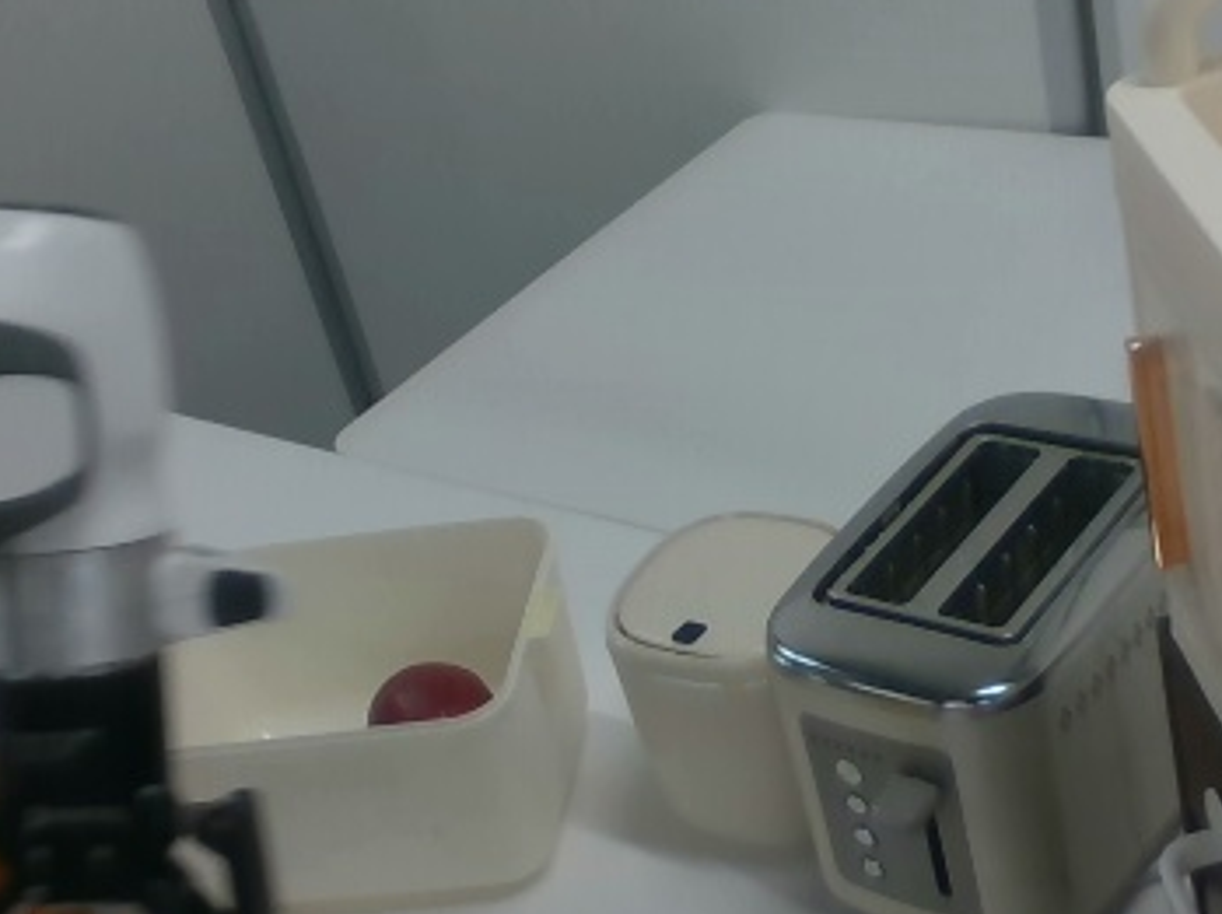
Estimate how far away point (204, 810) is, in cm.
87.7
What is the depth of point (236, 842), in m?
0.870
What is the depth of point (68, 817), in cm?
87.6
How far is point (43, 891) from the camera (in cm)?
88.2
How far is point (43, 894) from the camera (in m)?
0.882
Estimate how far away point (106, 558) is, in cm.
83.5
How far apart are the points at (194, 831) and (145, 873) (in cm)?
2.6
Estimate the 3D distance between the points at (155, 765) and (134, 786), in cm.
1.4
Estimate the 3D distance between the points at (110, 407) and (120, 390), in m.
0.009
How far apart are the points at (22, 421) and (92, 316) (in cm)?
6.8
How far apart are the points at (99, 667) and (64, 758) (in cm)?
3.8
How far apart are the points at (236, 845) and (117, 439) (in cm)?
17.3
